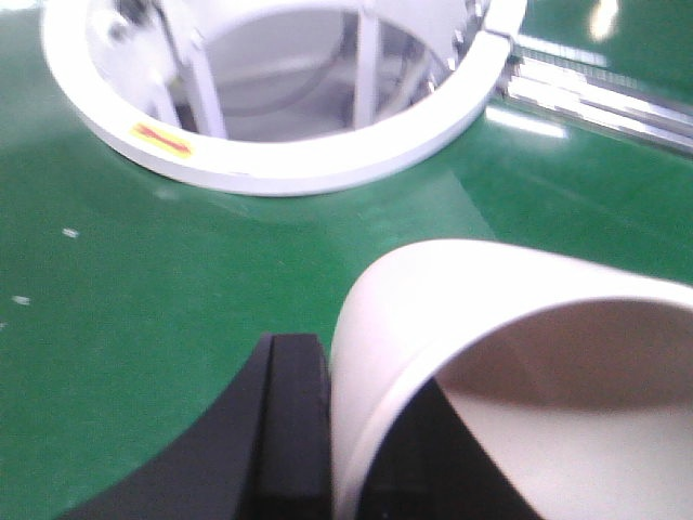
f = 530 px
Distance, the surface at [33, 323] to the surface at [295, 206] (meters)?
roughly 0.262 m

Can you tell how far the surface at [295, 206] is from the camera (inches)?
roughly 21.6 in

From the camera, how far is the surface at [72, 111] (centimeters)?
roughly 62.4 cm

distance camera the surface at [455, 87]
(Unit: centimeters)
roughly 58.8 cm

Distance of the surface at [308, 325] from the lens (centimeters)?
roughly 47.9 cm

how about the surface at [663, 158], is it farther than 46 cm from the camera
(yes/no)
yes

